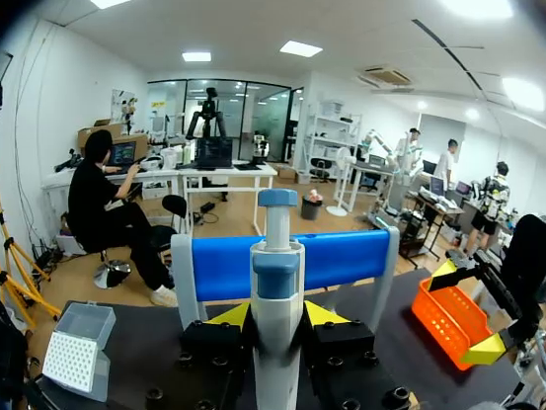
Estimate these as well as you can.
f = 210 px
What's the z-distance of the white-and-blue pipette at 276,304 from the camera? Depth: 7.7 centimeters.
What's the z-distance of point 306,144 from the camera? Depth: 456.9 centimeters.
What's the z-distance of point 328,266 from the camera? Depth: 23.8 centimeters.
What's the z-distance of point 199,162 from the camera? Depth: 172.9 centimeters.
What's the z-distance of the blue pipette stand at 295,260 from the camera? Depth: 8.2 centimeters.
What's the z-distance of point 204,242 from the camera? Depth: 20.2 centimeters.
